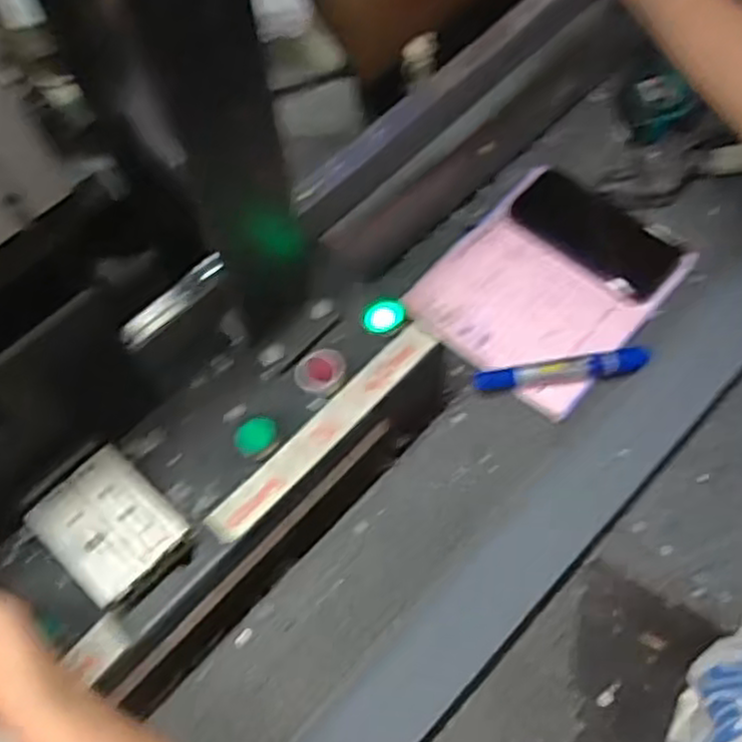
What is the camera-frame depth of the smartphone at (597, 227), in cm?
64.8
